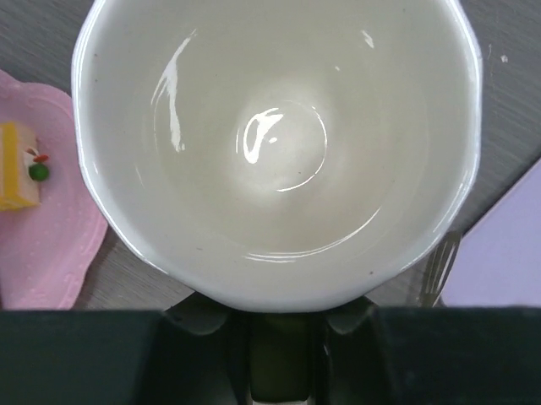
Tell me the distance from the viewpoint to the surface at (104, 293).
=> 0.297 m
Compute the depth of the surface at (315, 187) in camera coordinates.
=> 0.103 m
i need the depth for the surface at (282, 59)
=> 0.102 m
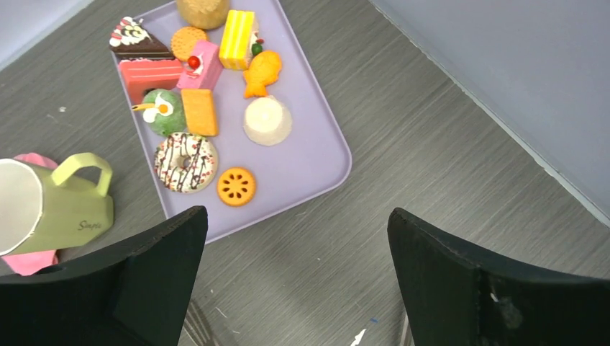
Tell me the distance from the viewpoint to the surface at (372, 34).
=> 0.389 m
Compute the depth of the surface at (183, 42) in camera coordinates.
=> 0.385 m
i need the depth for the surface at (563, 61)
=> 0.267 m
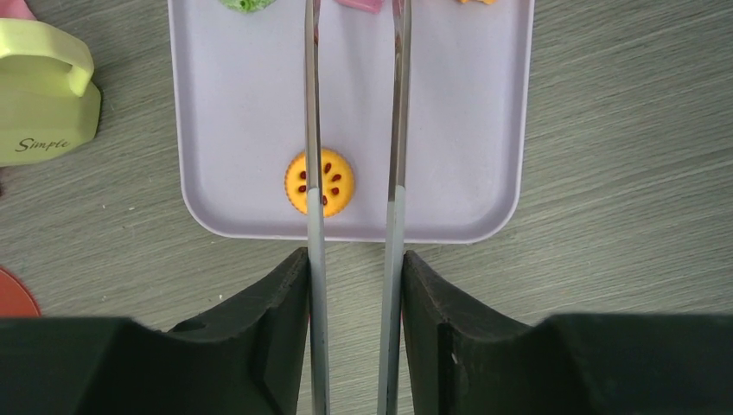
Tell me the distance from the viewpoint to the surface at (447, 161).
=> 0.244 m
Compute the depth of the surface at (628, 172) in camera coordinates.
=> 0.239 m
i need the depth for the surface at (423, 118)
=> 0.241 m
